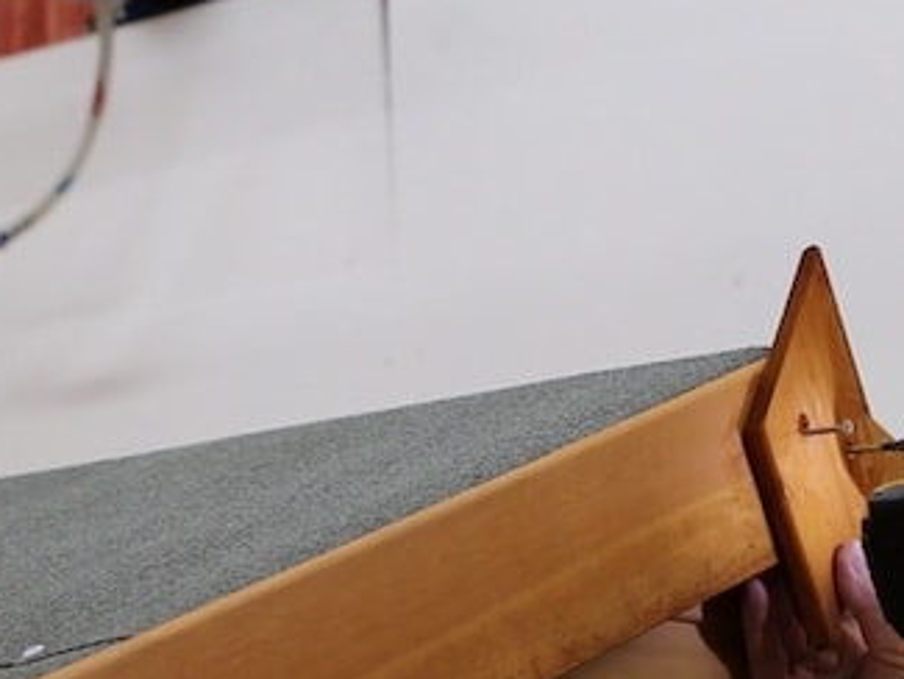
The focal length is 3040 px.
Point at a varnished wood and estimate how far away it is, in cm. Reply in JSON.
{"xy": [810, 443], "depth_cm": 132.3}
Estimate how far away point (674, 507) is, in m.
1.222
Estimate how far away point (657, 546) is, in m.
1.215
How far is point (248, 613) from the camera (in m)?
1.062
